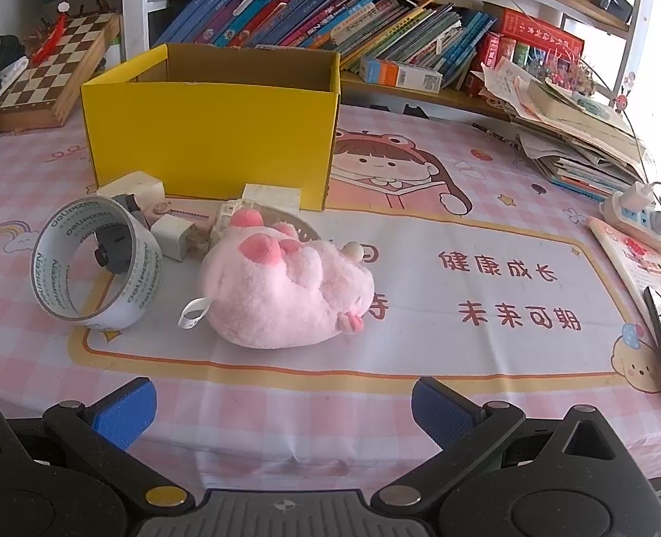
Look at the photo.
I'd like the distance from the camera to the pink plush toy located at x=288, y=294. A rough figure will do.
Somewhere near 8 inches.
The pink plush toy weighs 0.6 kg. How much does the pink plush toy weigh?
0.6 kg
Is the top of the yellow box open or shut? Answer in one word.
Open
How far from the camera would you say the open yellow cardboard box located at x=211, y=137 is? A rough figure will do.
Close to 13 inches.
Estimate the camera's range to the surface at x=606, y=283. A rough figure will do.
About 15 inches from the camera.
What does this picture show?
A robot gripper faces a desk with a pink checked cover, holding a pink plush toy, a roll of tape, a yellow box, books and papers.
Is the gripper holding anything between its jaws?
No, it's empty.
